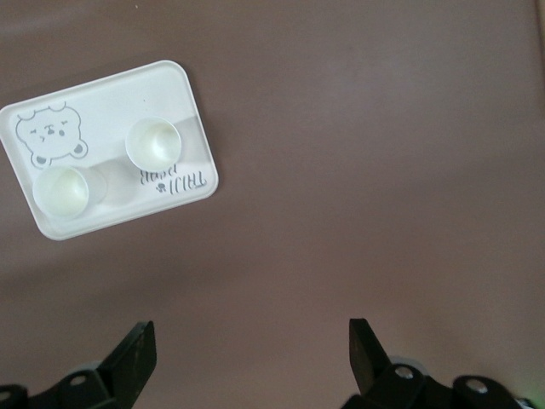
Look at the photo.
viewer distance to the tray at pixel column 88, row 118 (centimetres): 52
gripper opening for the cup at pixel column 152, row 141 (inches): 3
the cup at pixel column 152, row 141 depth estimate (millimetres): 520
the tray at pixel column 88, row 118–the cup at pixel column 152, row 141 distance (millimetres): 108
